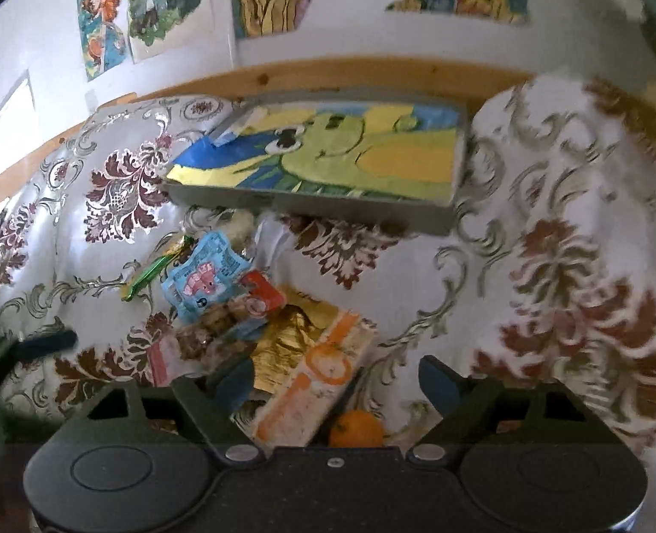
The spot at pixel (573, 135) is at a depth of twenty centimetres.
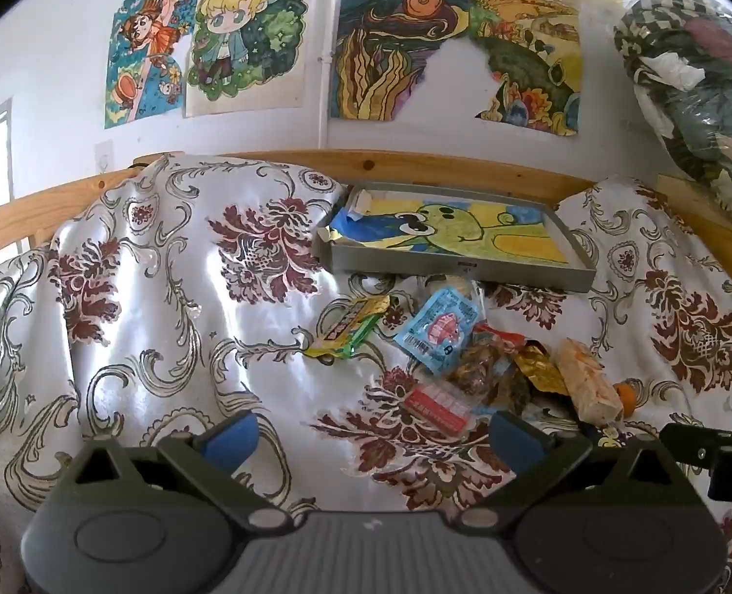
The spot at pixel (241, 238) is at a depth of forty-two centimetres.
